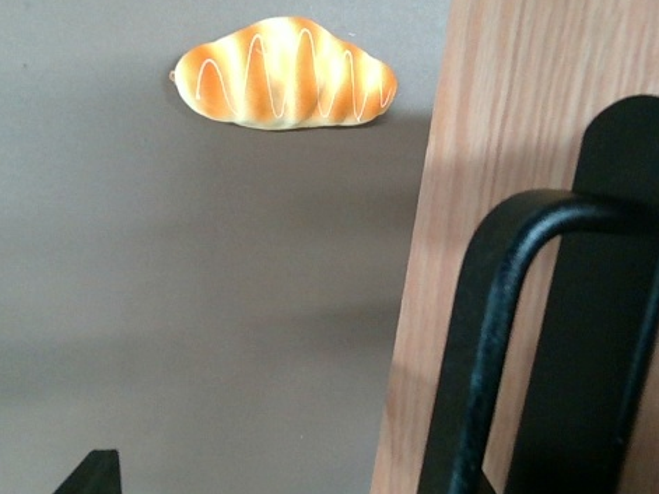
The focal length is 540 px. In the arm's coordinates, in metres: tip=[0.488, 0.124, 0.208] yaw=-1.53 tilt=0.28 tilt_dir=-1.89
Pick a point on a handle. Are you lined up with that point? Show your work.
Handle: at (487, 319)
Going straight down, the gripper lands at: (212, 259)
Gap right in the image ≈ 0.031 m
Gap up in the image ≈ 0.054 m (as if seen from straight overhead; perspective puts the point's pixel below the landing spot)
Image right, in the arm's axes = (cos(yaw), sin(yaw)) = (cos(-1.53), sin(-1.53)) = (0.041, -0.999)
Image up, in the arm's axes = (-sin(yaw), cos(yaw)) = (0.999, 0.041)
Move = gap right * image right + gap up * image up = 0.031 * (0.041, -0.999) + 0.054 * (0.999, 0.041) = (0.055, -0.029) m
Target = tip + move = (0.488, 0.124) + (0.055, -0.029) = (0.543, 0.095) m
Length of the move = sqrt(0.055^2 + (-0.029)^2) = 0.062 m
Lined up (within 0.02 m)? 0.062 >= 0.02, so no
